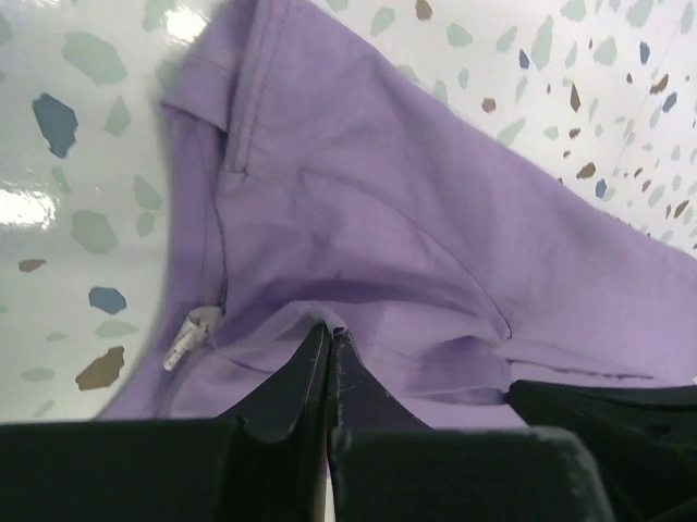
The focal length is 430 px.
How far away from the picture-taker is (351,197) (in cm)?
20.7

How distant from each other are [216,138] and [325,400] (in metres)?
0.126

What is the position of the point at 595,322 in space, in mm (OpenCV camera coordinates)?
(214, 52, 377)

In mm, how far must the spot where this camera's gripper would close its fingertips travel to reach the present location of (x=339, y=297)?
82

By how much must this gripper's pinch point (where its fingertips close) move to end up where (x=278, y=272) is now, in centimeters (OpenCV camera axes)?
(-2.9, -2.1, 5.8)

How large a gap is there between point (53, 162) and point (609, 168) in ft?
1.103

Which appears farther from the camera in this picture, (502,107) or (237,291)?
(502,107)

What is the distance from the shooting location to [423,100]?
0.632 ft

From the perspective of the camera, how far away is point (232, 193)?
0.592 feet

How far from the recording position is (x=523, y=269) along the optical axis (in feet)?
0.950

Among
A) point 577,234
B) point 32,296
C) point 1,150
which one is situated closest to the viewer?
point 1,150

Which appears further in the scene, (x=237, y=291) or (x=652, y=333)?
(x=652, y=333)

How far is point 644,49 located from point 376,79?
215mm

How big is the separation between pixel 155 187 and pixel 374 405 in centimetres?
14.2

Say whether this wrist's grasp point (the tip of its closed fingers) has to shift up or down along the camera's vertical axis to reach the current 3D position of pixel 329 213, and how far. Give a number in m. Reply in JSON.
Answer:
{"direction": "up", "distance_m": 0.049}

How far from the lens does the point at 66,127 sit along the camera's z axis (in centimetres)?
15.4

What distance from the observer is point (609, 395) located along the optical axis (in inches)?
7.82

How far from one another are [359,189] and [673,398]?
0.168 m

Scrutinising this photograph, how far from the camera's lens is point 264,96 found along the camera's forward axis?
0.160m

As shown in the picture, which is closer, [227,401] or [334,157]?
[334,157]

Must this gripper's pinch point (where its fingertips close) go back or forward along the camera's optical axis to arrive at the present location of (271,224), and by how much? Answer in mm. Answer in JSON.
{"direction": "forward", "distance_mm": 49}

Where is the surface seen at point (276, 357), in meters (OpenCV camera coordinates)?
(-0.042, 0.049, 0.225)

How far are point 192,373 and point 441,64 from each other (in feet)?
0.646

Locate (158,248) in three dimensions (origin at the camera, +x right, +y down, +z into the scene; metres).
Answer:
(-0.087, -0.007, 0.186)

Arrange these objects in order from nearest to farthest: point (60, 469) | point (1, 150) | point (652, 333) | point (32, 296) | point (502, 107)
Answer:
point (60, 469) → point (1, 150) → point (32, 296) → point (502, 107) → point (652, 333)

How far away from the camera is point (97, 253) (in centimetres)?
17.5

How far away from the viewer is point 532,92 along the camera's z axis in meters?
0.248
